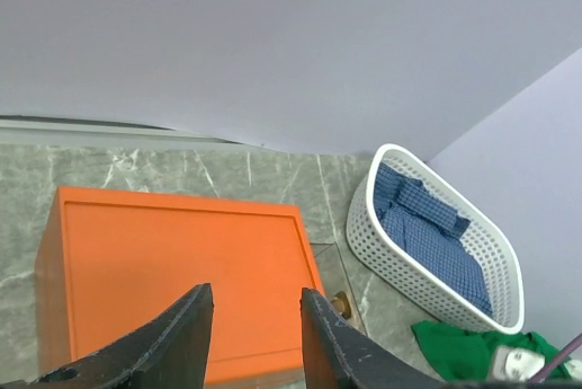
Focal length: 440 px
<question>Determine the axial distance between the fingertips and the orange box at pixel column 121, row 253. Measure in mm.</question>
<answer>126 millimeters</answer>
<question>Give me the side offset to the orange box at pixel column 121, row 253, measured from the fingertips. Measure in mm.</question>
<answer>left by 112 millimeters</answer>
